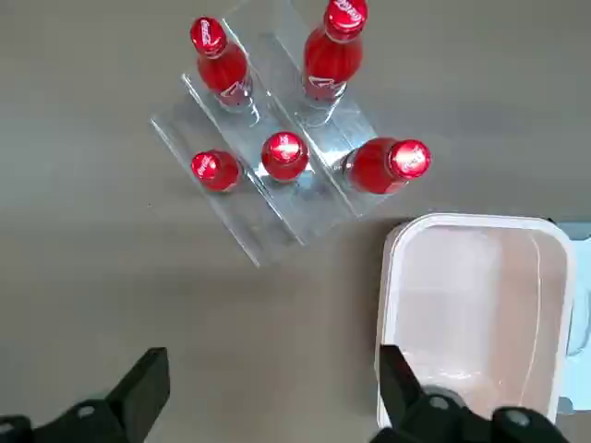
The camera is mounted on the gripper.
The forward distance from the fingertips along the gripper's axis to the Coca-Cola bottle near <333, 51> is 14.7 centimeters.
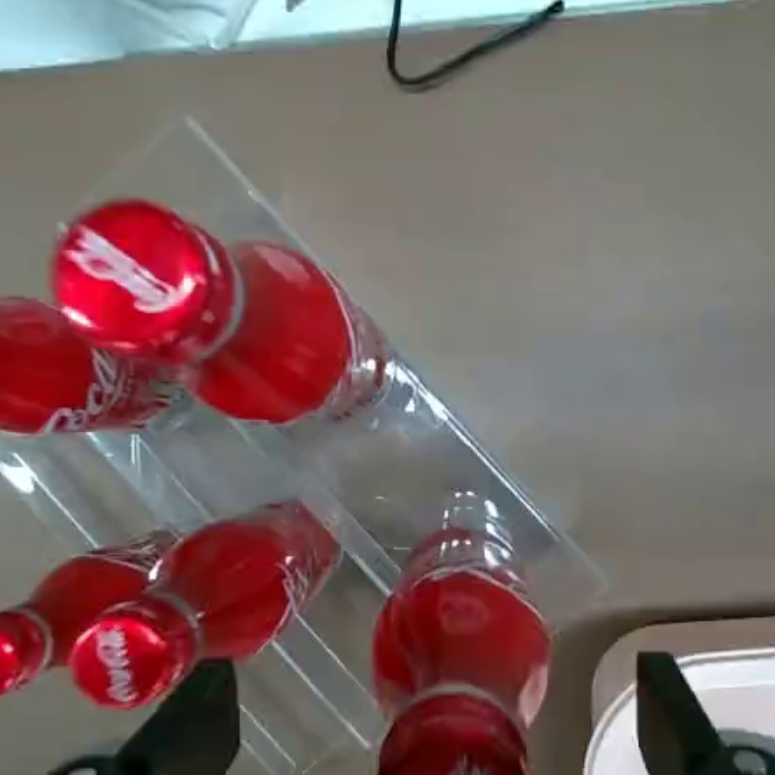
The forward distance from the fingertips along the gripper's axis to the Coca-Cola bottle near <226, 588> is 6.2 centimeters.
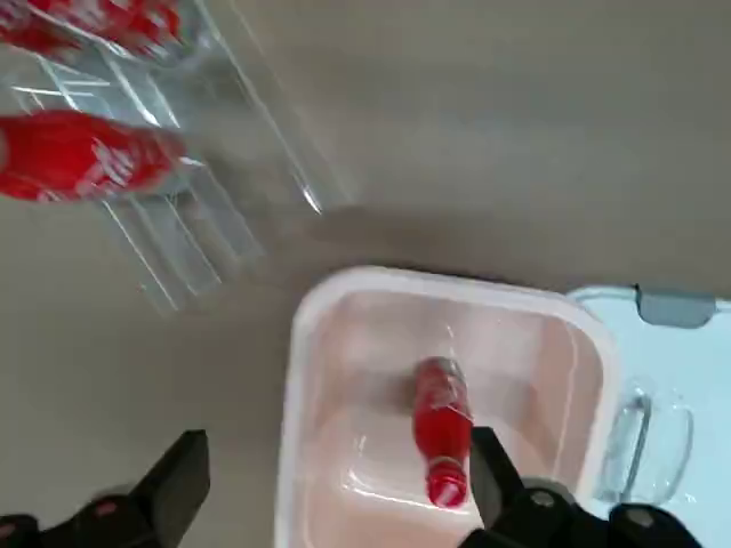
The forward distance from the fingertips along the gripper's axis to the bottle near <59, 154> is 9.8 centimeters.
